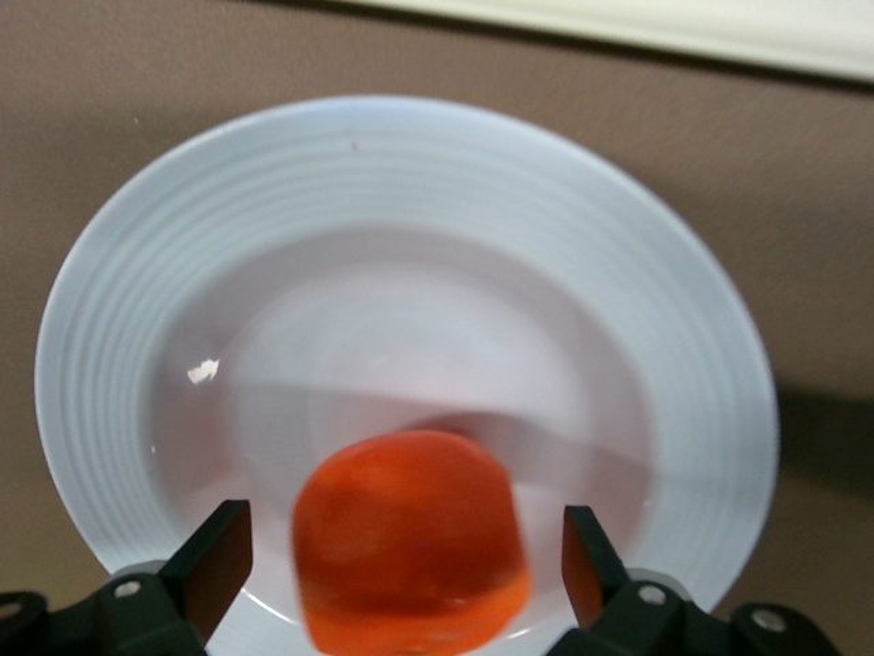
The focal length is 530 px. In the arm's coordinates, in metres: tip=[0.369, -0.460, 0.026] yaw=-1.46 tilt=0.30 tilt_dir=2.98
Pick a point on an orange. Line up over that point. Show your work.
Orange: pixel (410, 540)
Going straight down, the gripper lands at: (408, 534)
Error right in the picture: about 0.004 m
Error up in the picture: about 0.020 m
Picture right, in the arm's axes = (cos(yaw), sin(yaw)) = (cos(-1.46), sin(-1.46)) = (0.111, -0.994)
Picture up, in the arm's axes = (-sin(yaw), cos(yaw)) = (0.994, 0.111)
Move = error right * picture right + error up * picture up = 0.004 * (0.111, -0.994) + 0.020 * (0.994, 0.111) = (0.020, -0.002) m
New position = tip + move = (0.369, -0.460) + (0.020, -0.002) = (0.389, -0.462) m
Distance to move = sqrt(0.020^2 + (-0.002)^2) = 0.02010 m
Lined up already (within 0.02 m)? 0.02010 >= 0.02, so no
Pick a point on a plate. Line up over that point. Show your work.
Plate: pixel (410, 152)
Going straight down, the gripper lands at: (408, 534)
Error right in the picture: about 0.004 m
Error up in the picture: about 0.112 m
Picture right, in the arm's axes = (cos(yaw), sin(yaw)) = (cos(-1.46), sin(-1.46)) = (0.111, -0.994)
Picture up, in the arm's axes = (-sin(yaw), cos(yaw)) = (0.994, 0.111)
Move = error right * picture right + error up * picture up = 0.004 * (0.111, -0.994) + 0.112 * (0.994, 0.111) = (0.112, 0.008) m
New position = tip + move = (0.369, -0.460) + (0.112, 0.008) = (0.481, -0.452) m
Distance to move = sqrt(0.112^2 + 0.008^2) = 0.112 m
Lined up already (within 0.02 m)? 0.112 >= 0.02, so no
